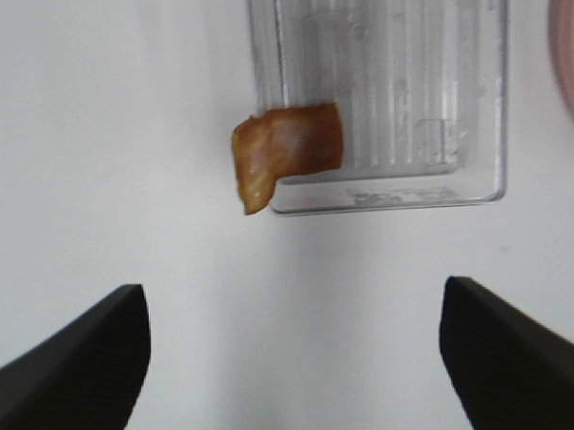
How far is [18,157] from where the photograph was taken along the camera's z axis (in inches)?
11.34

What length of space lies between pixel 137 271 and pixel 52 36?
0.493 ft

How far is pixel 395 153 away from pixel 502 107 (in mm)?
73

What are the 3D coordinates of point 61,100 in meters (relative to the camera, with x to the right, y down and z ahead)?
(-0.134, -0.068, 0.281)

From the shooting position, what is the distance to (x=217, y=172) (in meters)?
0.297

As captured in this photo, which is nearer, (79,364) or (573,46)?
(79,364)

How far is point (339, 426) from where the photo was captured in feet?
1.151

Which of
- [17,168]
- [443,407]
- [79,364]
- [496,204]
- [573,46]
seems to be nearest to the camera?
[79,364]

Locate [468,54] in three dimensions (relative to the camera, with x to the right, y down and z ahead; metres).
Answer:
(0.112, -0.099, 0.285)

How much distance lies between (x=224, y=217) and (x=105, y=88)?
0.106 m

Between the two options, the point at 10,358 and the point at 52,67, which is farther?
the point at 10,358

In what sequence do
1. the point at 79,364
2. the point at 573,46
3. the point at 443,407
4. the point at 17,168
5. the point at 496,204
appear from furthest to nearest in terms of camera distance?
the point at 443,407 > the point at 496,204 > the point at 17,168 > the point at 573,46 > the point at 79,364

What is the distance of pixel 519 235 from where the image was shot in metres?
0.319

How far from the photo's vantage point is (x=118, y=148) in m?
0.290

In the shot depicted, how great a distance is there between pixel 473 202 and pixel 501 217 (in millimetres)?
22

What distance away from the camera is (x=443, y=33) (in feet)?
0.925

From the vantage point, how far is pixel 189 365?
332mm

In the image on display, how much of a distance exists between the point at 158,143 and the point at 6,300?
0.472ft

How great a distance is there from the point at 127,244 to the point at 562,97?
0.293 m

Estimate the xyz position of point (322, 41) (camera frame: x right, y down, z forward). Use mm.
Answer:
(22, -105, 280)

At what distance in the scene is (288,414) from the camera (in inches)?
13.62

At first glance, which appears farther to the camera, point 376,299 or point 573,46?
point 376,299

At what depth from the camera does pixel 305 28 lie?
27.8cm
